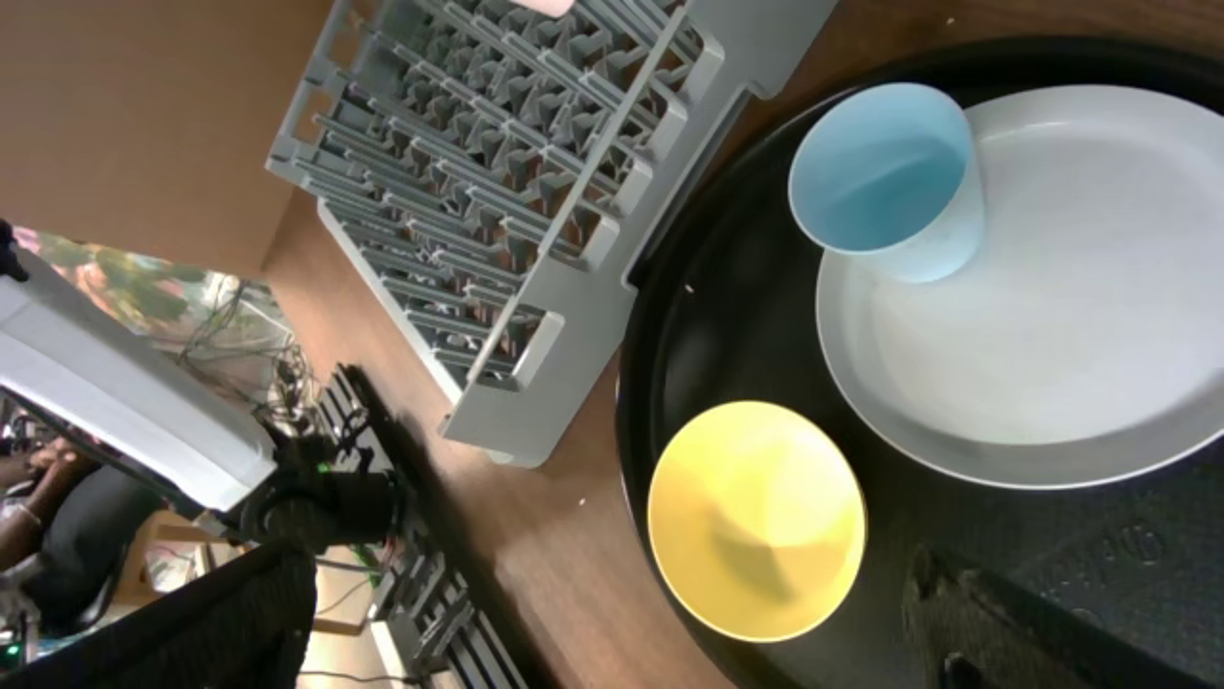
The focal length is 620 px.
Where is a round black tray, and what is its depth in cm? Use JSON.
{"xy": [1115, 546], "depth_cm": 26.2}
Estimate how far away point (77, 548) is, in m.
1.386
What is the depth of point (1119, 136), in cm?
28.3
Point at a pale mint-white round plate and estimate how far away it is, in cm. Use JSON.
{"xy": [1029, 370], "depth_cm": 29.1}
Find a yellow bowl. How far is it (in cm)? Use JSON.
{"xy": [754, 513], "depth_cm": 36.2}
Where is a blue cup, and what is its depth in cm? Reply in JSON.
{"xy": [886, 180], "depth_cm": 31.6}
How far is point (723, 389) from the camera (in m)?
0.395
